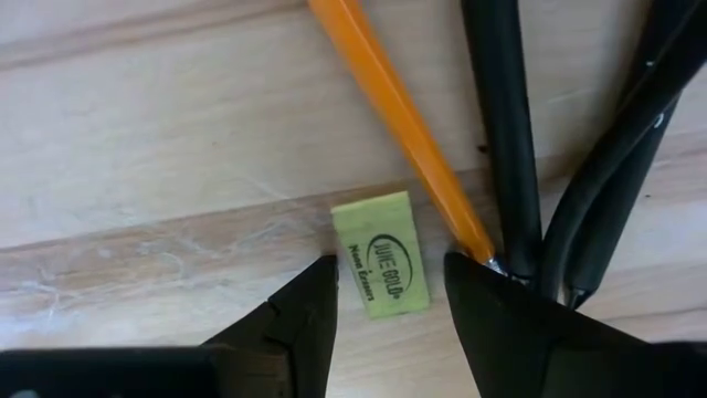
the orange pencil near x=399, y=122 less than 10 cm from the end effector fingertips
Yes
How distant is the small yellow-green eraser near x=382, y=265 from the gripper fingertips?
1.2 cm
